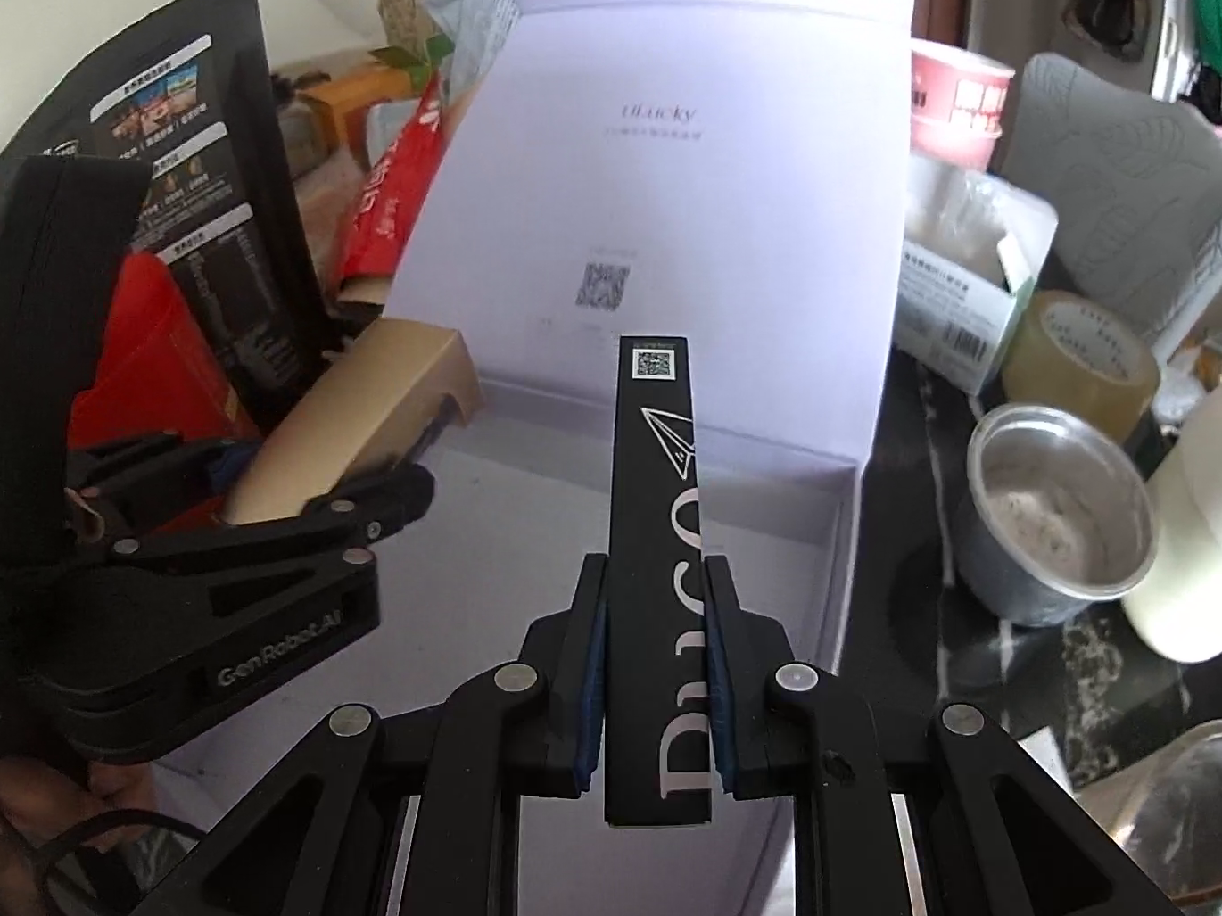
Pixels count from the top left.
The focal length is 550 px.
The slim black box at (659,756) measures 0.018 metres across.
